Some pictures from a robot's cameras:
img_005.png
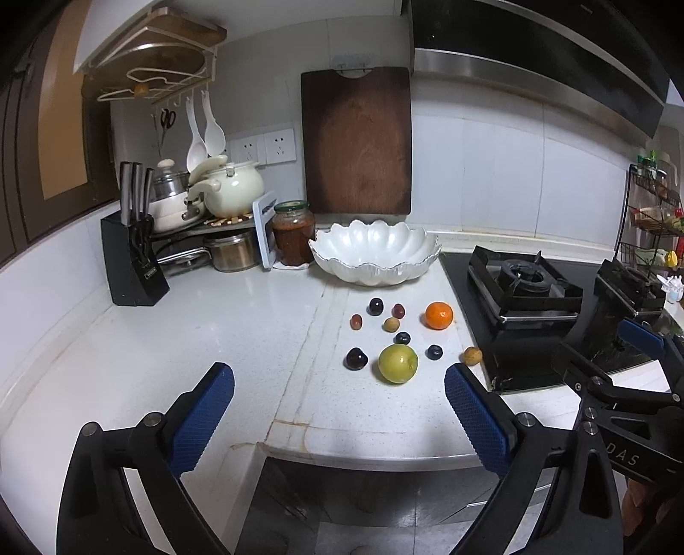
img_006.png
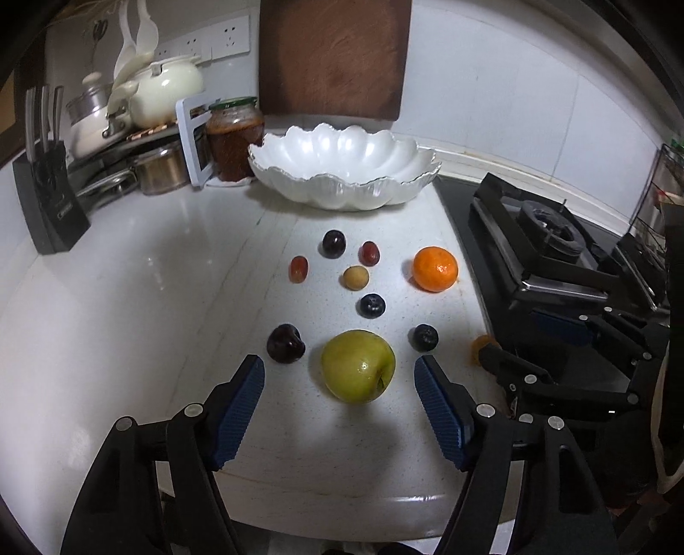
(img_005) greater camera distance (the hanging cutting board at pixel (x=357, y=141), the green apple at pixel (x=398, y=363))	the hanging cutting board
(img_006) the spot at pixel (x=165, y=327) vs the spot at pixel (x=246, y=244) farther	the spot at pixel (x=246, y=244)
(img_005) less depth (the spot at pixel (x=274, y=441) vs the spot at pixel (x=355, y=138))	the spot at pixel (x=274, y=441)
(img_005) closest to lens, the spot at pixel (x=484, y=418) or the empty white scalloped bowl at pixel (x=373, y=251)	the spot at pixel (x=484, y=418)
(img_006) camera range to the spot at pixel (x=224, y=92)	39 cm
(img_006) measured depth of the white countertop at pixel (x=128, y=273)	25 cm
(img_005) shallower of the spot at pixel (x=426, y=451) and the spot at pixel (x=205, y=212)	the spot at pixel (x=426, y=451)
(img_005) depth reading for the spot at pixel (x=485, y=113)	48 cm
